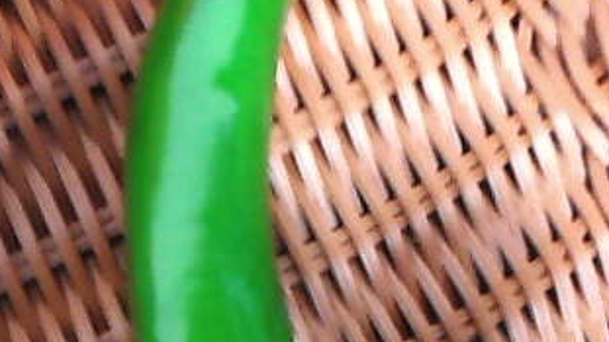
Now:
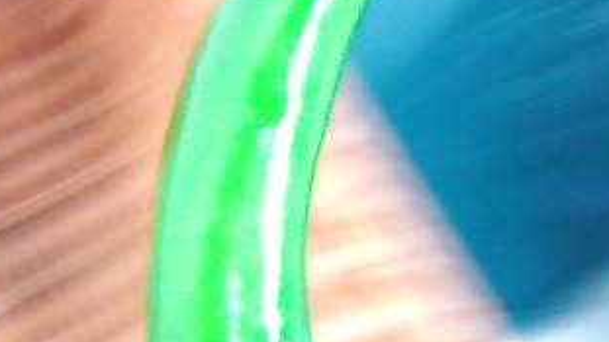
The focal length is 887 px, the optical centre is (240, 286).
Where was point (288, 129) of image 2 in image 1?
moved
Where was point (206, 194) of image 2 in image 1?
moved
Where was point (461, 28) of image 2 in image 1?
out of view
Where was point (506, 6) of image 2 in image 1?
out of view
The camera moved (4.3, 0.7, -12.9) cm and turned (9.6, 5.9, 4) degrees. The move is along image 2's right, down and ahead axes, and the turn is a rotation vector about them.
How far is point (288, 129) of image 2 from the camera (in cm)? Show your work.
In image 1: it moved, so can't triangulate
Depth ≈ 11.4 cm
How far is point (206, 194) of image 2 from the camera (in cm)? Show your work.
In image 1: it moved, so can't triangulate
Depth ≈ 11.2 cm
